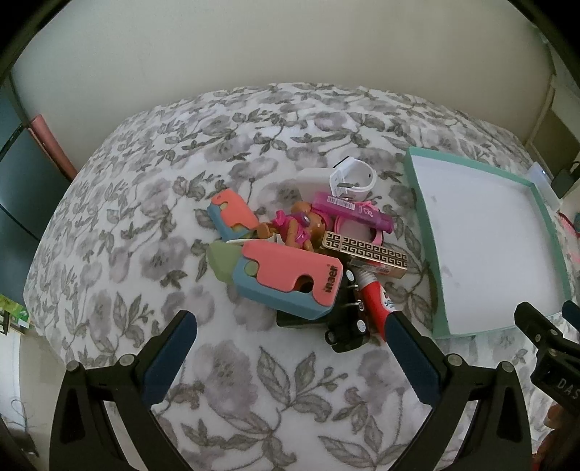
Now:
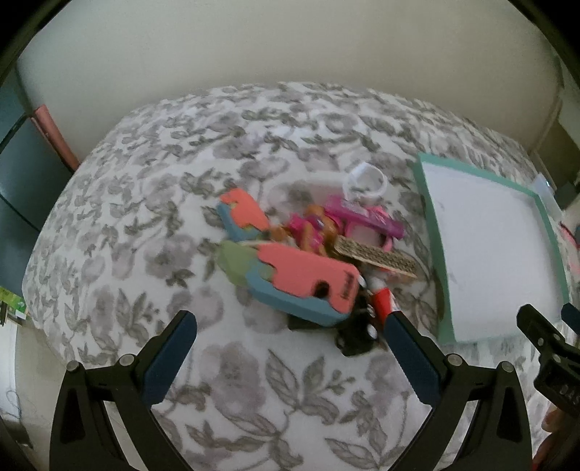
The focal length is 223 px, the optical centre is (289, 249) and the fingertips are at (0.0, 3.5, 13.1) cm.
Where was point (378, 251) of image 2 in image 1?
[367, 246]
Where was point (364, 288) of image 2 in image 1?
[351, 283]
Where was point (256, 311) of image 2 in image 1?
[246, 309]
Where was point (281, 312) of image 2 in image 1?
[270, 309]
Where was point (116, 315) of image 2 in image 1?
[114, 317]
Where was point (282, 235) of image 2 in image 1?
[267, 232]
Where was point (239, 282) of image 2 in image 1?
[227, 280]
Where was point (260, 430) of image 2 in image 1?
[253, 428]
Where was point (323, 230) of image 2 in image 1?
[310, 226]
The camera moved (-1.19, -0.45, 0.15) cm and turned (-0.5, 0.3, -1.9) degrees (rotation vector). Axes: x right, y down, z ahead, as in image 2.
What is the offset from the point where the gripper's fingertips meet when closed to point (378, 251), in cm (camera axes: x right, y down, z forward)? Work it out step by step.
Same point in image 1: (367, 246)
Lens distortion: too large to triangulate
Estimated depth ≈ 18.6 cm
Right of the camera ≈ 7.9 cm
Down from the camera ≈ 0.3 cm
Offset = (right, down, depth) - fingertips = (7.9, 0.3, 18.6) - (0.0, 3.5, 13.1) = (7.9, -3.2, 5.5) cm
Between the fingers? no
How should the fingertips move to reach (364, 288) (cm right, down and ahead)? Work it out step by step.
Same point in image 1: (351, 283)
Lens distortion: too large to triangulate
Estimated depth ≈ 17.3 cm
Right of the camera ≈ 6.1 cm
Down from the camera ≈ 3.3 cm
Offset = (right, down, depth) - fingertips = (6.1, 3.3, 17.3) - (0.0, 3.5, 13.1) = (6.1, -0.2, 4.2) cm
Between the fingers? no
